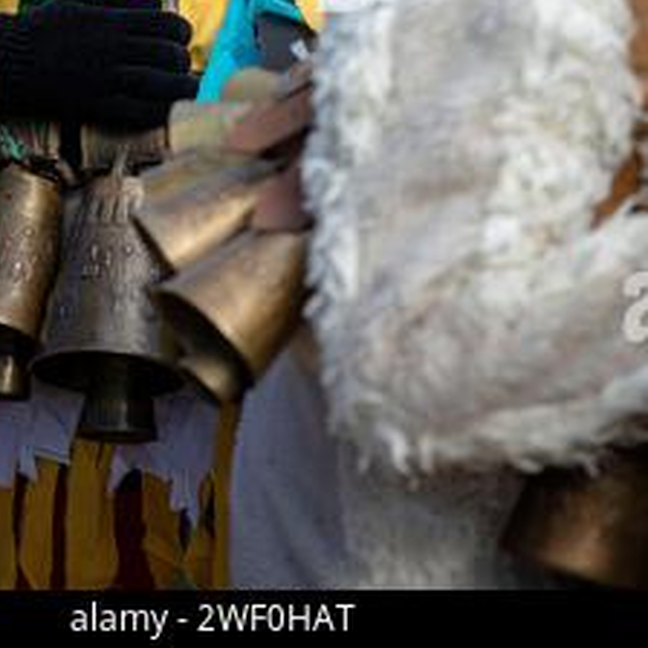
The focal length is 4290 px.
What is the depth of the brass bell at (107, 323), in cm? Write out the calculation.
Edge pixels: (90, 179), (142, 444)
Real span ≈ 32.3 cm
Span in pixels = √((142 - 90)² + (444 - 179)²) = 270 px
Distance from the camera = focal length · real span / span in pixels = 4290 · 32.3 / 270 = 513.2 cm
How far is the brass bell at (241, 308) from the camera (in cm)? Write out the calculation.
Edge pixels: (233, 239), (233, 401)
Real span ≈ 13.7 cm
Span in pixels = 401 - 239 = 162 px
Distance from the camera = focal length · real span / span in pixels = 4290 · 13.7 / 162 = 362.8 cm
